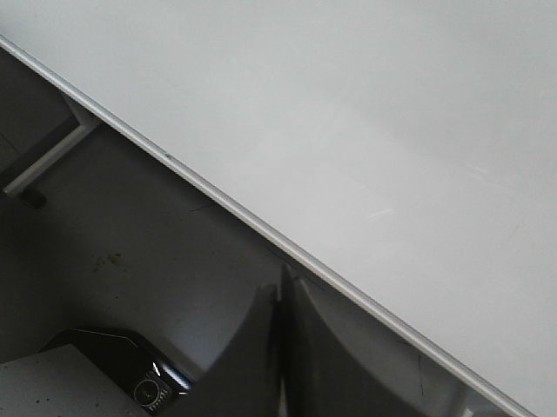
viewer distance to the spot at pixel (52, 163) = 50 inches
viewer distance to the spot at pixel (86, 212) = 48 inches
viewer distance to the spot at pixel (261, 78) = 16 inches
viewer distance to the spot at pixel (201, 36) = 17 inches
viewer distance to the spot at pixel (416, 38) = 13 inches
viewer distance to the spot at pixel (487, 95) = 13 inches
